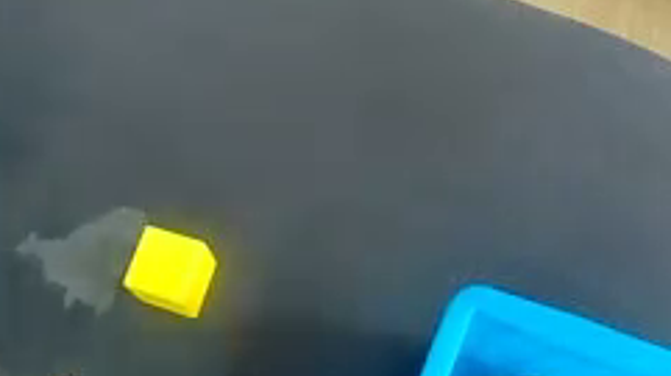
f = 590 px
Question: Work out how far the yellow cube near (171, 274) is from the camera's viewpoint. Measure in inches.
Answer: 9.9in

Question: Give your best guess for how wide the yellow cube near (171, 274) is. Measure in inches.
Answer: 1.4in

